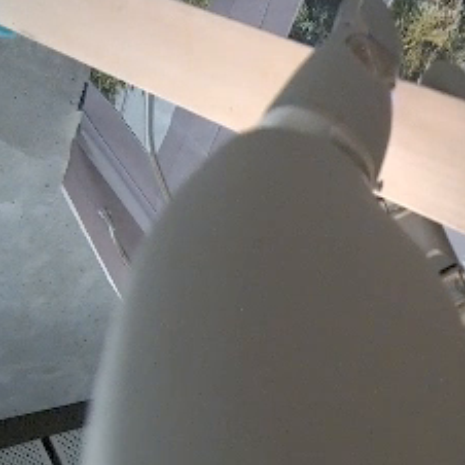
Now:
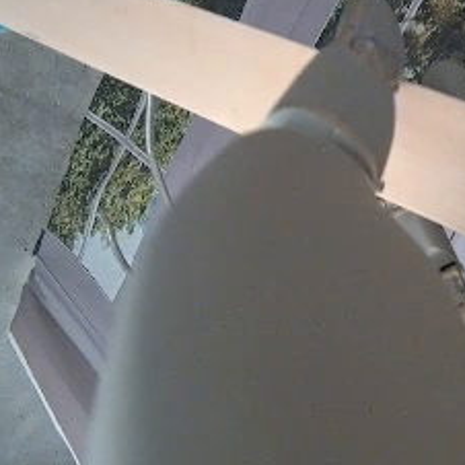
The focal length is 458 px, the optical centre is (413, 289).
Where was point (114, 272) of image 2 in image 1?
[151, 130]
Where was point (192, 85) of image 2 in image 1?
moved
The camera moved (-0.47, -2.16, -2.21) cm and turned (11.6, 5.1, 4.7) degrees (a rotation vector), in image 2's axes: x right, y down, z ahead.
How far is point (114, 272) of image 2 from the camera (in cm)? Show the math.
Same point in image 1: (151, 130)
Lens distortion: small, but non-square pixels can throw off triangulation
Depth by eye ≈ 70.3 cm
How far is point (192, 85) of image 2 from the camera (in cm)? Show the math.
Same point in image 1: it moved, so can't triangulate
Depth by eye ≈ 16.2 cm
